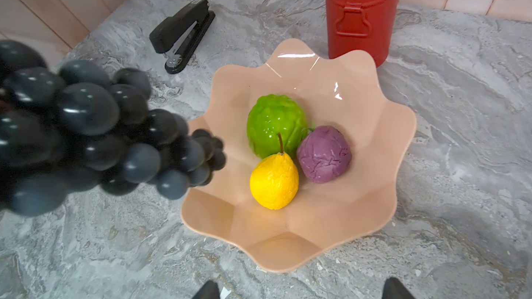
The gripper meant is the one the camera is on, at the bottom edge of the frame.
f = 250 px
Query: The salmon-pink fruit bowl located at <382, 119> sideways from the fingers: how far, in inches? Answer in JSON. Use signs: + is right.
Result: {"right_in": 3.7}
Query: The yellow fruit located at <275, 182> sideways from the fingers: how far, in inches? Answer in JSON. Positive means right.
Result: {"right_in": -0.8}
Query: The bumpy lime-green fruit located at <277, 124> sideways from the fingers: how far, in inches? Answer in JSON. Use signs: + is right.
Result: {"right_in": -0.7}
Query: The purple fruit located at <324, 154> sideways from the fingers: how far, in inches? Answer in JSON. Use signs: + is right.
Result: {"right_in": 1.1}
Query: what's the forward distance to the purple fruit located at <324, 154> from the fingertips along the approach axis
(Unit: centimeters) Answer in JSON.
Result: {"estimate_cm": 15.7}
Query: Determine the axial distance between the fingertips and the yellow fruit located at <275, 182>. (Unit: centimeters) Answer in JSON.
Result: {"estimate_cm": 14.5}
